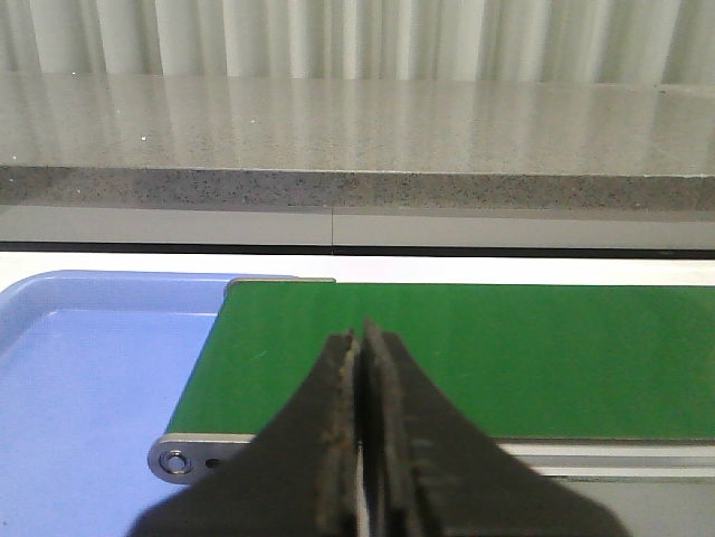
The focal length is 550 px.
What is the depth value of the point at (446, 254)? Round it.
59 cm
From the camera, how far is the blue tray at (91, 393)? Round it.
39 cm
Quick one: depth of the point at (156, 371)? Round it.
41 cm
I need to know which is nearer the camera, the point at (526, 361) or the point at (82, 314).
the point at (526, 361)
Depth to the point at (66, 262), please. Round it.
57 cm
